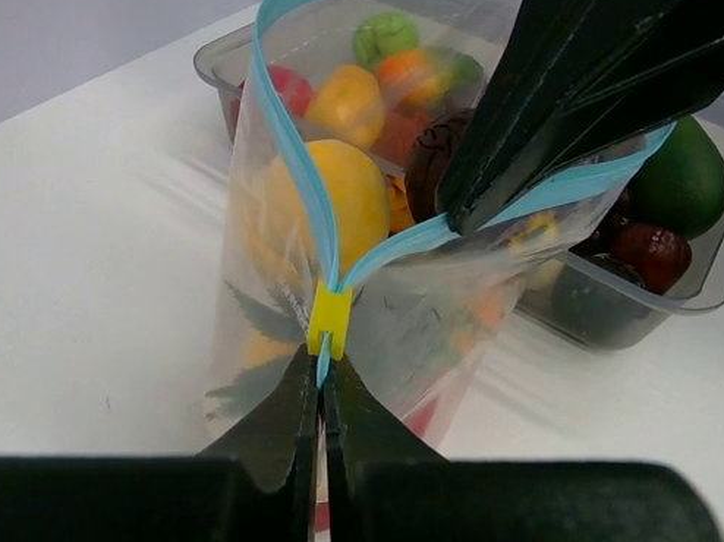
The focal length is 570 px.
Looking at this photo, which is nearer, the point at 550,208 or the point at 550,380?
the point at 550,208

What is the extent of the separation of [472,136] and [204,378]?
0.898ft

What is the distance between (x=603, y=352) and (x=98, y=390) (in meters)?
0.341

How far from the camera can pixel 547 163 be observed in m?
0.146

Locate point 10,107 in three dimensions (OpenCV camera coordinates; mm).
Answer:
(-327, -152, 517)

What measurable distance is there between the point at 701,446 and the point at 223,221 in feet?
1.224

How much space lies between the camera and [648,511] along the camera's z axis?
0.032 m

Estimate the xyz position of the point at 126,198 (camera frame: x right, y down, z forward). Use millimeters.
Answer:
(-196, -60, 467)

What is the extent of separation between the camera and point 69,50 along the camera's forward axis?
21.40 inches

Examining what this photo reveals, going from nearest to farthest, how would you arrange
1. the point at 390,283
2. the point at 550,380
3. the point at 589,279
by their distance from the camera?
the point at 390,283
the point at 589,279
the point at 550,380

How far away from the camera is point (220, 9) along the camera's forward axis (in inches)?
27.32

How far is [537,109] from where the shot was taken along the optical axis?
128mm

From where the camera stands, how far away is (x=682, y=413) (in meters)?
0.382

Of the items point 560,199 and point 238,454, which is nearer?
point 238,454

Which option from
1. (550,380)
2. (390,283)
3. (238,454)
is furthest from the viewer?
(550,380)

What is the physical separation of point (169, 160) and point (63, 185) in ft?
0.298

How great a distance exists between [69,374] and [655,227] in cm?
40.6

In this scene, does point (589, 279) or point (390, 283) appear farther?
point (589, 279)

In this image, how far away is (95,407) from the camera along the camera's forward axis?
1.100ft

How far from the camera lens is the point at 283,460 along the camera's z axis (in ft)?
0.249

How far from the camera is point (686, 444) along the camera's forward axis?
0.366 metres

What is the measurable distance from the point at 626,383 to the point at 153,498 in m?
0.415

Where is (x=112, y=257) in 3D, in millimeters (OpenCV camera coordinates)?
(-188, -10, 421)
